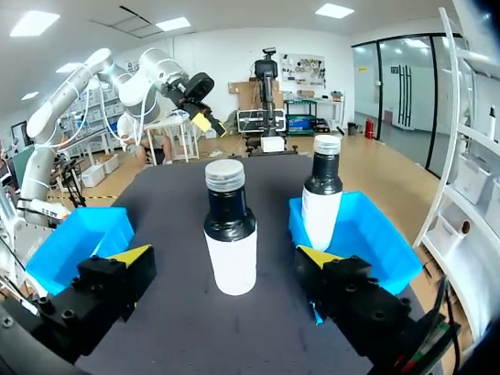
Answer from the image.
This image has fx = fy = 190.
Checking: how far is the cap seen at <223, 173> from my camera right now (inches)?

~7.2 in.

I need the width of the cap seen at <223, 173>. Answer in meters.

~0.038 m.

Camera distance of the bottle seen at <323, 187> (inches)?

~10.1 in.

